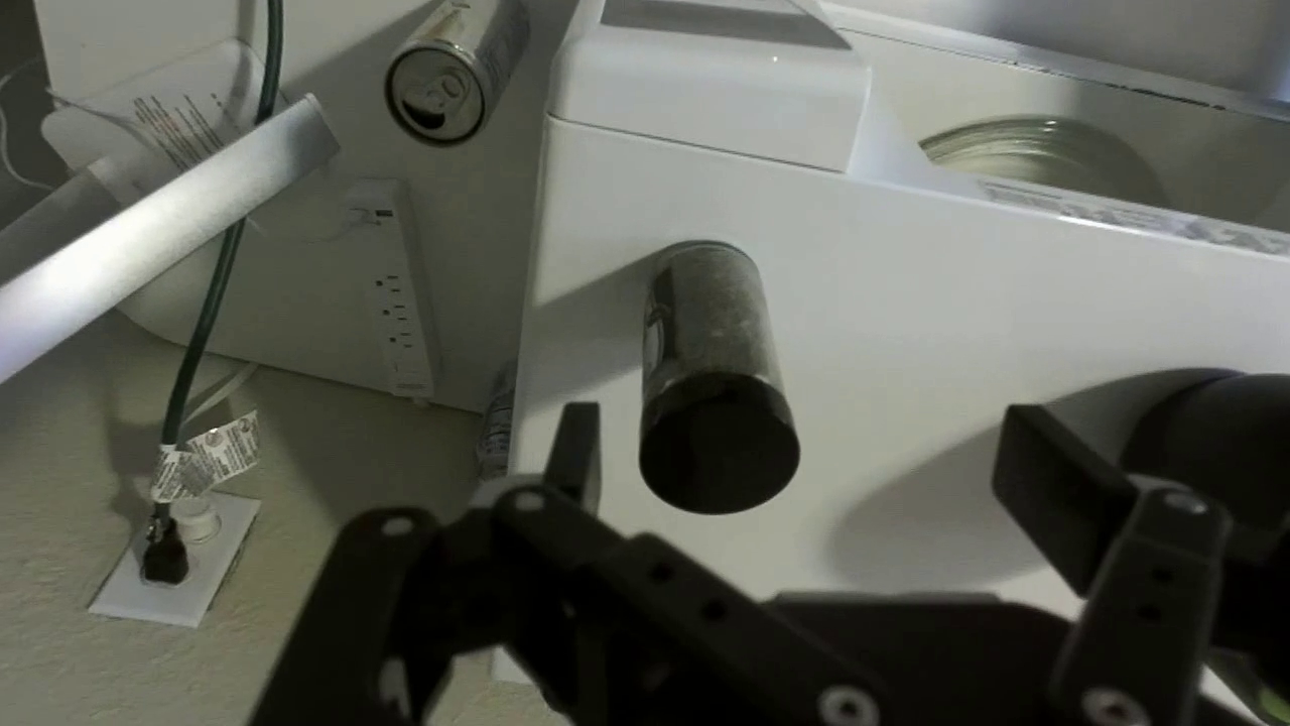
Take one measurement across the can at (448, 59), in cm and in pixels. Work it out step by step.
Real span ~ 5.3 cm
Opposite edges: (408, 39), (503, 87)
Span in pixels = sqrt((503 - 408)**2 + (87 - 39)**2) = 106 px
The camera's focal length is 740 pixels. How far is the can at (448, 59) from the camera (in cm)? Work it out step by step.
Distance = focal length * real span / span in pixels = 740 * 5.3 / 106 = 37.0 cm
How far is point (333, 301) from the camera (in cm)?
63.6
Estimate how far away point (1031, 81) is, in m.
0.477
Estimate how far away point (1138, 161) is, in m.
0.510
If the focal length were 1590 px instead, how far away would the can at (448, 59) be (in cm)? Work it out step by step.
Distance = focal length * real span / span in pixels = 1590 * 5.3 / 106 = 79.5 cm
